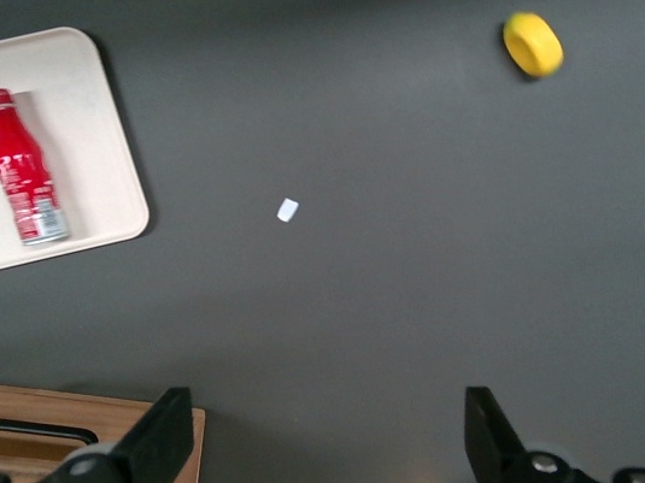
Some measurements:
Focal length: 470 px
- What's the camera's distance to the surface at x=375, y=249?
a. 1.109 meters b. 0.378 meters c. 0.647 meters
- c. 0.647 meters
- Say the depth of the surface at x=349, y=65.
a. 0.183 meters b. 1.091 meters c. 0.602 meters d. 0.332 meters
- c. 0.602 meters
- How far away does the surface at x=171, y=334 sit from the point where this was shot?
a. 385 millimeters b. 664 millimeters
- b. 664 millimeters
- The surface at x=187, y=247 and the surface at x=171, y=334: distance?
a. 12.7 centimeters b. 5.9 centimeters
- a. 12.7 centimeters
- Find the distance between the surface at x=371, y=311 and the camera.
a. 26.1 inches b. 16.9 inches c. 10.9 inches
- a. 26.1 inches
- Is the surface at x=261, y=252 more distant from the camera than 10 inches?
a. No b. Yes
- b. Yes
